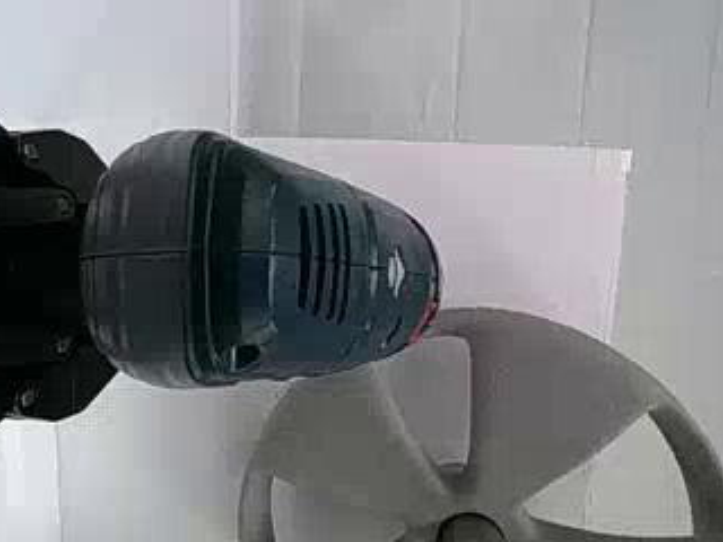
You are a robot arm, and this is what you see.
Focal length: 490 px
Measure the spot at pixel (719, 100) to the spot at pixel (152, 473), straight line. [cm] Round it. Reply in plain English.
The distance of the spot at pixel (719, 100) from the spot at pixel (152, 473) is about 108 centimetres.
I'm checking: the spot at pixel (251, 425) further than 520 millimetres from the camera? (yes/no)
no
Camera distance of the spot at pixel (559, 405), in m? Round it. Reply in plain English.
Seen from the camera, the spot at pixel (559, 405) lies at a depth of 0.26 metres.
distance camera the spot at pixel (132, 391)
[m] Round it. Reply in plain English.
Looking through the camera, the spot at pixel (132, 391) is about 0.35 metres away.
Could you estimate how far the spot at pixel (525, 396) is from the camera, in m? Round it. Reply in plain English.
The camera sees the spot at pixel (525, 396) at a depth of 0.26 metres.
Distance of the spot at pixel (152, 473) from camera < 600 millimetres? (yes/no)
yes
